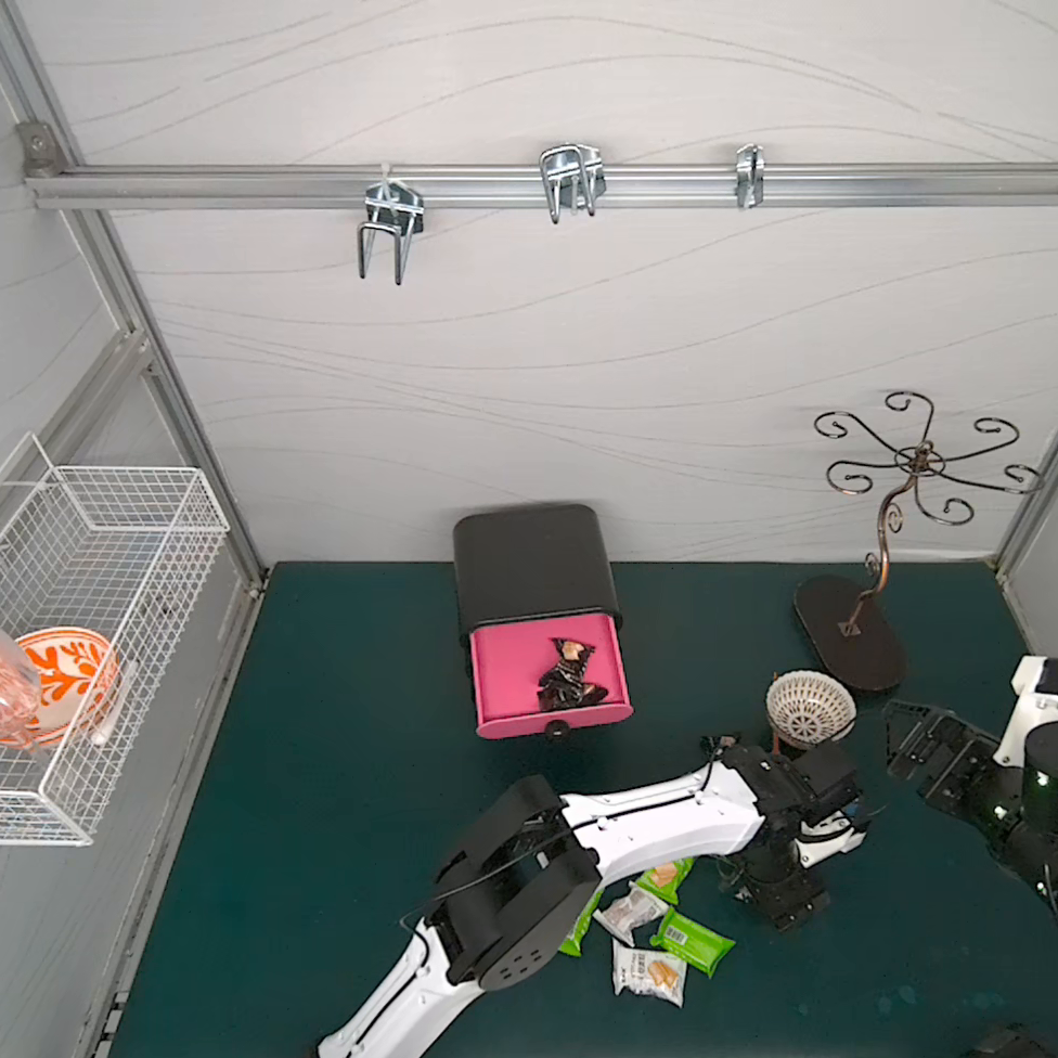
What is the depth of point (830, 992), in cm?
83.1
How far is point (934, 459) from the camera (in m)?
0.91
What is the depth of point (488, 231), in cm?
88.4
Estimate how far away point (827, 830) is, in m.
0.79
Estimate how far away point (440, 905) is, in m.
0.57
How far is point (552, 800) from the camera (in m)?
0.56
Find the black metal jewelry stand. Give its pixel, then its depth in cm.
(865, 657), 111.0 cm
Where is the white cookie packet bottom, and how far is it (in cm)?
(647, 972), 82.7 cm
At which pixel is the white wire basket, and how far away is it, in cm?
(53, 618), 75.5 cm
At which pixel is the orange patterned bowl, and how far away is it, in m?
(77, 670), 0.687 m
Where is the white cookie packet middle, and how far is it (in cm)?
(637, 908), 87.5 cm
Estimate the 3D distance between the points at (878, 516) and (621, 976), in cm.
63.0
